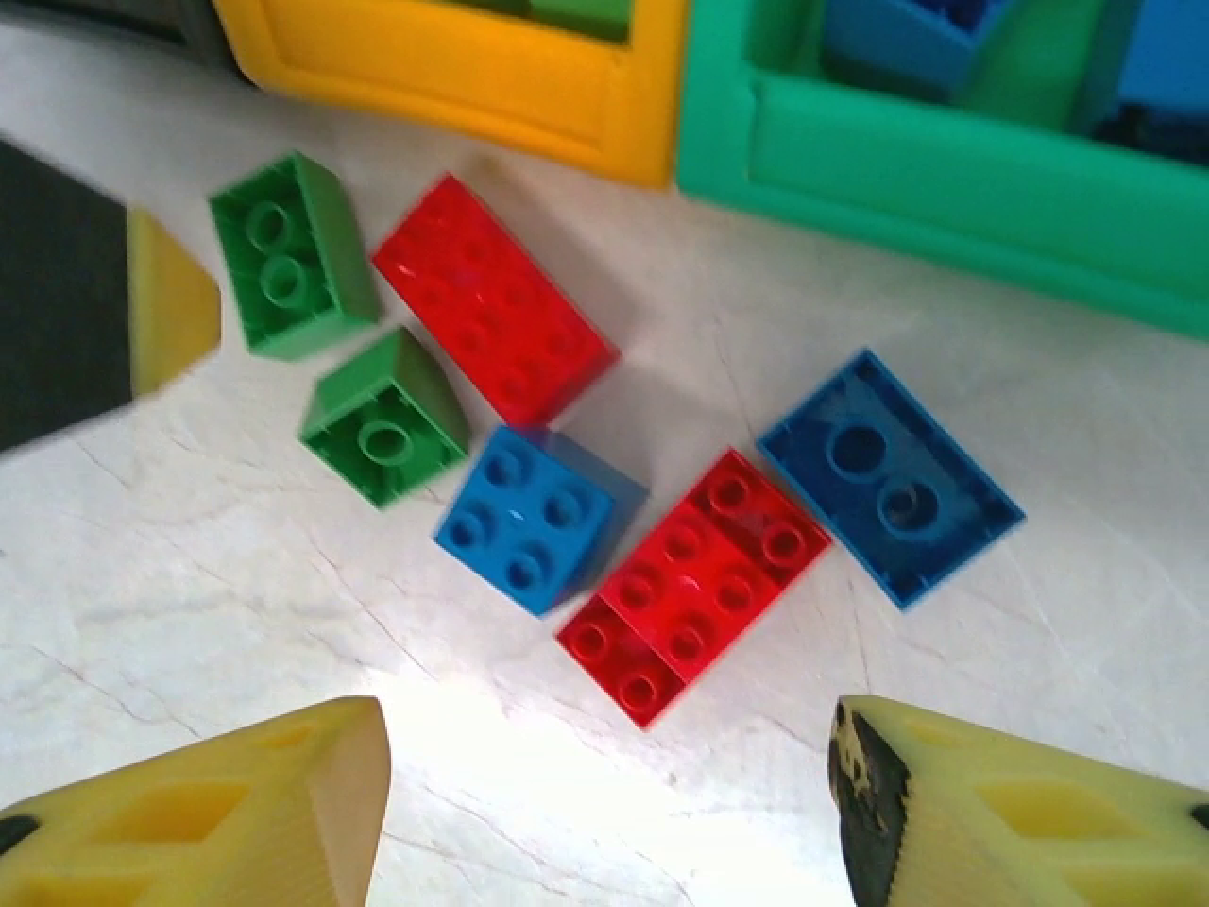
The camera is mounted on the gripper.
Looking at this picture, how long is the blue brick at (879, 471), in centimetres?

around 4.6 cm

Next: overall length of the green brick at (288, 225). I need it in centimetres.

around 5.1 cm

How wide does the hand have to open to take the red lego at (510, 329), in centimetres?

around 3.1 cm

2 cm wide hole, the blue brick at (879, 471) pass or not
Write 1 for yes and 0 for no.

0

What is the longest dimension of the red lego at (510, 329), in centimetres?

around 6.5 cm

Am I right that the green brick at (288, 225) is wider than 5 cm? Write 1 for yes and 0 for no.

0

